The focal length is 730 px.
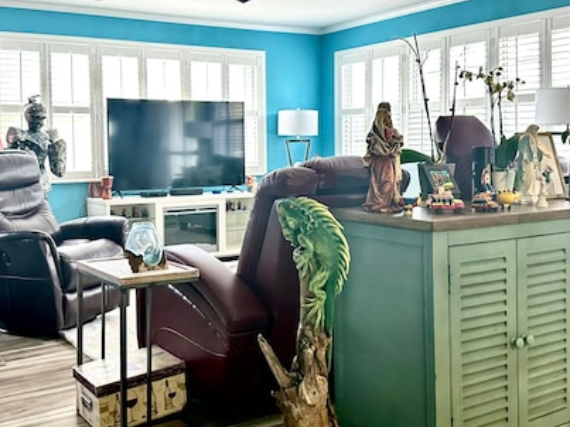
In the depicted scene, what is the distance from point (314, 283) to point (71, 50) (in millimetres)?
5493

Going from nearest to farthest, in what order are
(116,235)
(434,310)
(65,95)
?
(434,310), (116,235), (65,95)

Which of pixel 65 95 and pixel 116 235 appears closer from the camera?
pixel 116 235

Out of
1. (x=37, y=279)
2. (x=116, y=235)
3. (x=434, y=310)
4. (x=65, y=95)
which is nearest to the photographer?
(x=434, y=310)

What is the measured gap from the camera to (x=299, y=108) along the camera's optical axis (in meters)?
8.58

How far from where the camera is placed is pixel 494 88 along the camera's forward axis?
9.38 feet

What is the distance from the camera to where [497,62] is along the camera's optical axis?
21.1 ft

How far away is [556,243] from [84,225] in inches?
140

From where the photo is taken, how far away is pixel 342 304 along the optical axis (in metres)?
2.62

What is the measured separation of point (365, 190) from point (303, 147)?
230 inches

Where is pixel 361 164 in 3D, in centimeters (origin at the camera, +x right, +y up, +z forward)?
(29, 19, 280)

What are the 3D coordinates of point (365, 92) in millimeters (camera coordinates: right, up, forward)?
(879, 1318, 8014)

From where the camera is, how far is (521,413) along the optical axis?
245cm

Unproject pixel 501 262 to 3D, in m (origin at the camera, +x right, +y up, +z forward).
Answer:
(0.69, -0.16, 2.35)

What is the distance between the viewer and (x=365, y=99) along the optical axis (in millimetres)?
8021

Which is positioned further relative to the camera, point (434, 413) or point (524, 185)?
point (524, 185)

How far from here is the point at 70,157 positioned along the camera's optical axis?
7.06 metres

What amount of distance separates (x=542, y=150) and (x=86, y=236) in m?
3.35

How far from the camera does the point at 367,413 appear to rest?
255 cm

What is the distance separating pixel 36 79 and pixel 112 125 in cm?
80

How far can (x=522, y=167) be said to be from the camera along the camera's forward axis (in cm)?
273

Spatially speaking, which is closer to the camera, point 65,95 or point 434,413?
point 434,413

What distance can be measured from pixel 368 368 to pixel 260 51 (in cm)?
618
